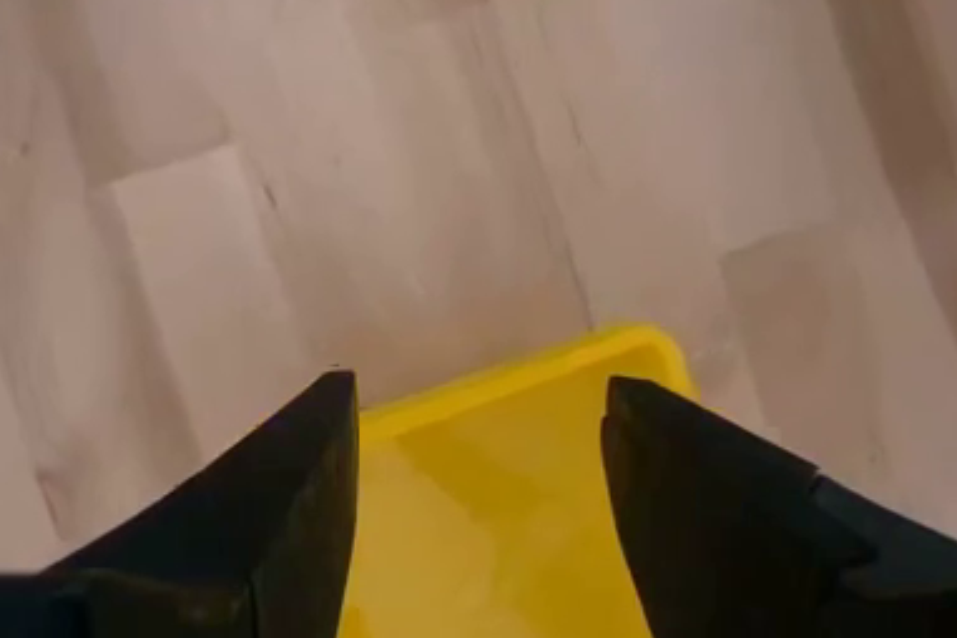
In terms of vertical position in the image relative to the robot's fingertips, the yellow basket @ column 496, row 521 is further down.
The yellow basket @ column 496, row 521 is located 170 millimeters from the end effector's fingertips.
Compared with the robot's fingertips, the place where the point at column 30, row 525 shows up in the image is lower.
